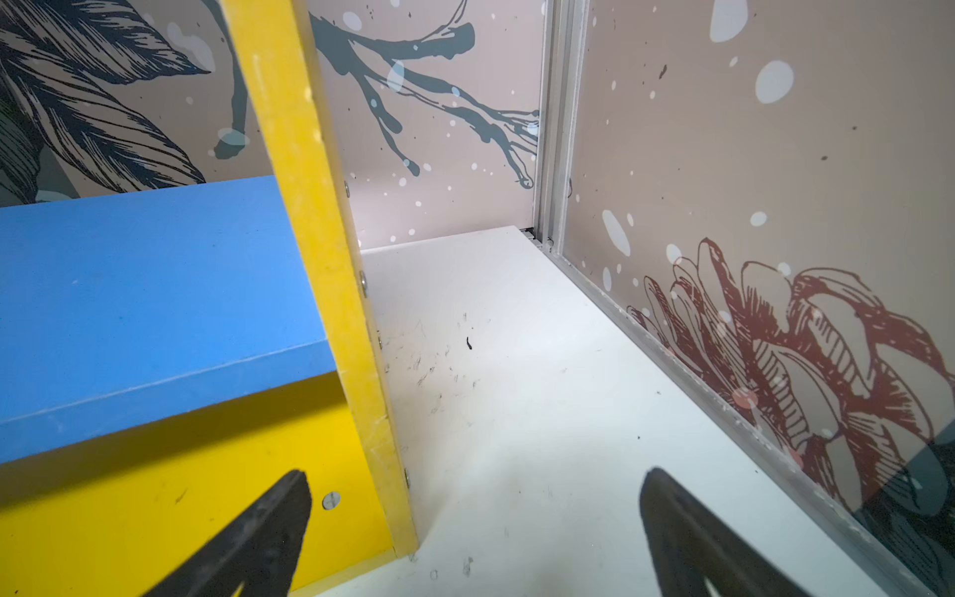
Going by the hand-eye camera, the hand must shift toward the blue board @ (160, 314) up.
